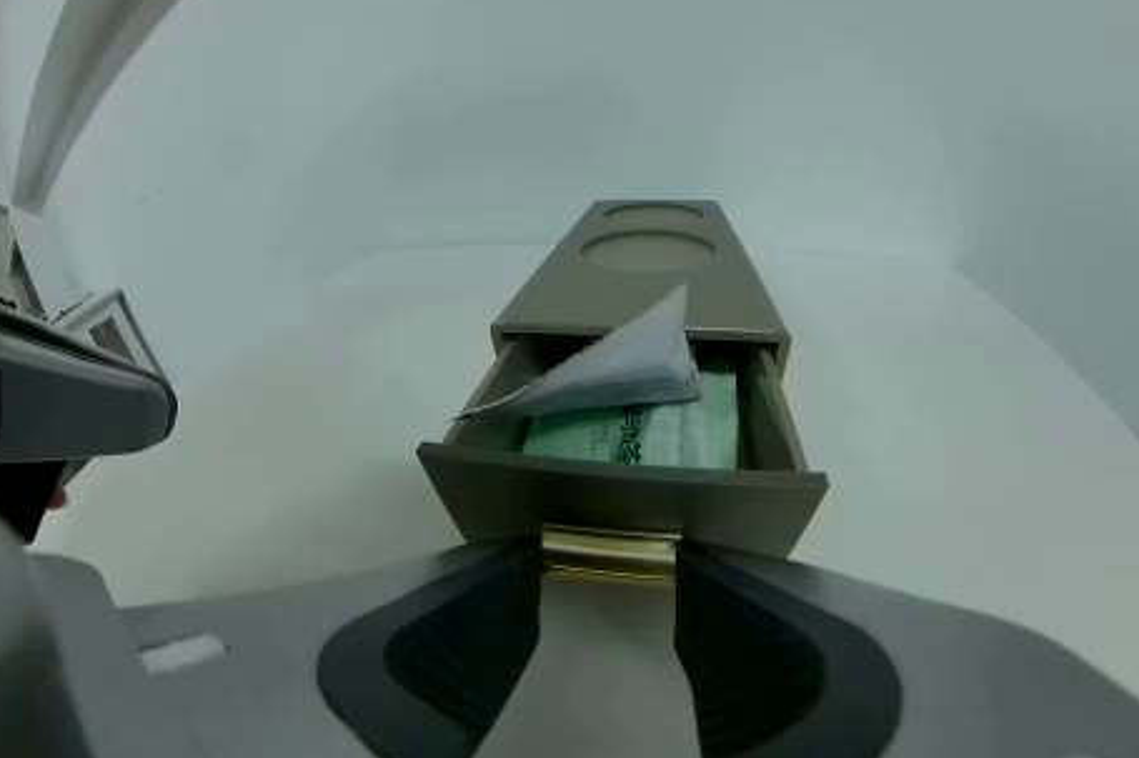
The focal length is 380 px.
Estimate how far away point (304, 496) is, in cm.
15.5
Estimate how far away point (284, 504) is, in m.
0.150
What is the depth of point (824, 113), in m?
0.331
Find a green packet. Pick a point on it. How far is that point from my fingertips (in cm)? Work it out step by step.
Where the fingertips would meet: at (592, 535), depth ≈ 10.7 cm
Green packet: at (692, 434), depth ≈ 12.3 cm
Forward = object depth - fingertip depth = 12.3 - 10.7 = 1.6 cm
Right of the fingertips ≈ 3.2 cm
Down from the fingertips ≈ -2.8 cm
Total distance = √(forward² + right² + down²) = √(1.6² + 3.2² + (-2.8)²) = 4.5 cm
